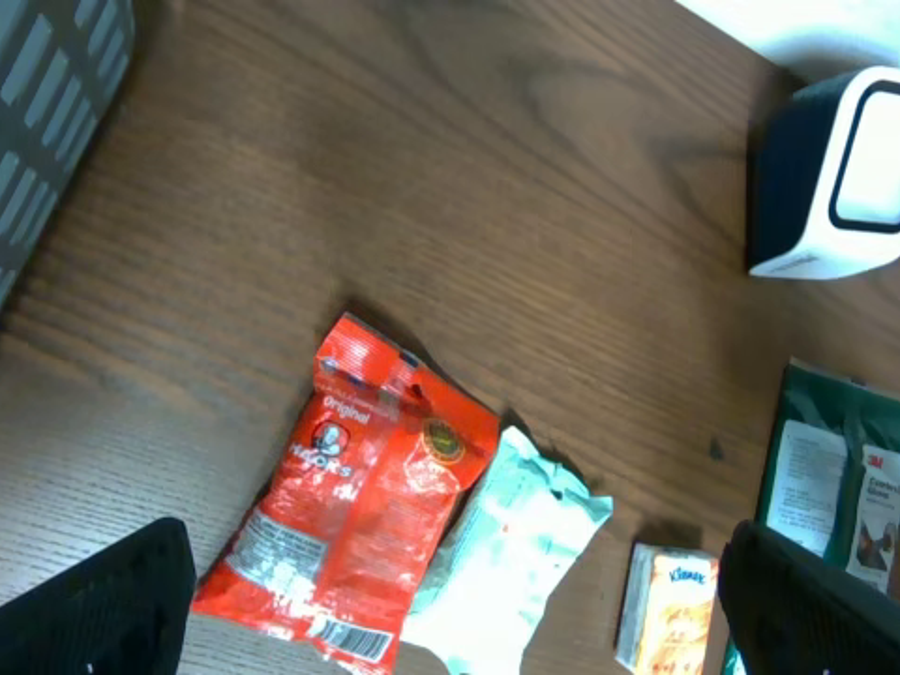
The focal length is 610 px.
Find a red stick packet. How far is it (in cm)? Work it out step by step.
Pixel: (392, 447)
Edges: (279, 467), (435, 544)
Span in the image = sqrt((435 - 279)^2 + (544 - 467)^2) = 174 px
Actual span: about 9.0 cm
Distance from the camera = focal length * actual span / span in the image = 610 * 9.0 / 174 = 31.6 cm
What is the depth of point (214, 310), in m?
0.316
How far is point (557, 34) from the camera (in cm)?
37.9
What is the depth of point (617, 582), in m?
0.388
